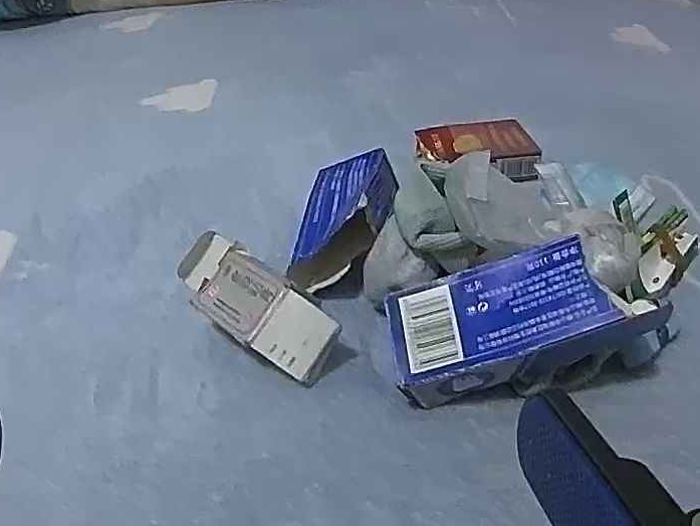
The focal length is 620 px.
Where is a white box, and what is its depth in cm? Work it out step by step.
Position in the image: (268, 315)
Endpoints: (234, 339), (280, 276)
Span in the image = √((280 − 234)² + (339 − 276)²) = 78 px
True span ≈ 3.7 cm
Depth = focal length × true span ÷ span in the image = 620 × 3.7 ÷ 78 = 29.4 cm
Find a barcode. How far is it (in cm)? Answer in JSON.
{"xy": [430, 329], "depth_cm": 26.6}
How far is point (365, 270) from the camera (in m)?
0.33
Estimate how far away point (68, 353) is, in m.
0.33
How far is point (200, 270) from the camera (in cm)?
33.0
